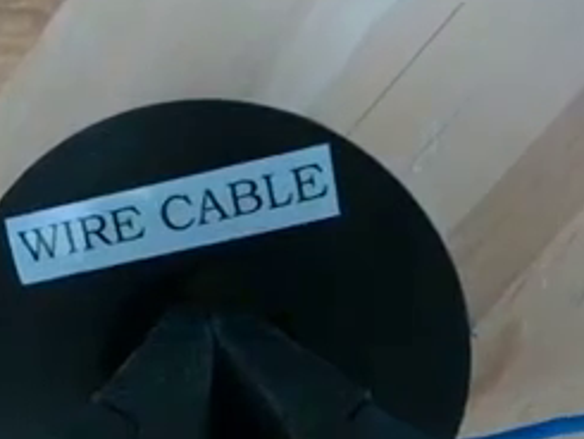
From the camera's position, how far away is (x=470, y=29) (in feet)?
0.431

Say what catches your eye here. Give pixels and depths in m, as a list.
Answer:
- round black plastic spool disc (358, 299): 0.121 m

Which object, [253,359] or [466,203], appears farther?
[466,203]

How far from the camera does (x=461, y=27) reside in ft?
0.431

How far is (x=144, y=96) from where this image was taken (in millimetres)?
126

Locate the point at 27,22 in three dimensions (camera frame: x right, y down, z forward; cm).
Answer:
(-4.4, -3.3, 12.3)

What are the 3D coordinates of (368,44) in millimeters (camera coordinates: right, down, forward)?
(12, -28, 130)

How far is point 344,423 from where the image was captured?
0.071 m

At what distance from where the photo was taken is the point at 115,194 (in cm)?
11.4

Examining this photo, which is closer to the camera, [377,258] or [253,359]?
[253,359]

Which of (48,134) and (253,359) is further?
(48,134)

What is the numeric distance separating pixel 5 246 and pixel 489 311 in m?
0.079

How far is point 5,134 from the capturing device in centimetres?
12.4

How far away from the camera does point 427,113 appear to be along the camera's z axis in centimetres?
13.2

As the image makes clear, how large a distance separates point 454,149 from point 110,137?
5.5cm

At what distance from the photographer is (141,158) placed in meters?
0.115

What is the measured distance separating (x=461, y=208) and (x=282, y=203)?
0.033m

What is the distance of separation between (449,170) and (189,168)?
4.4 cm
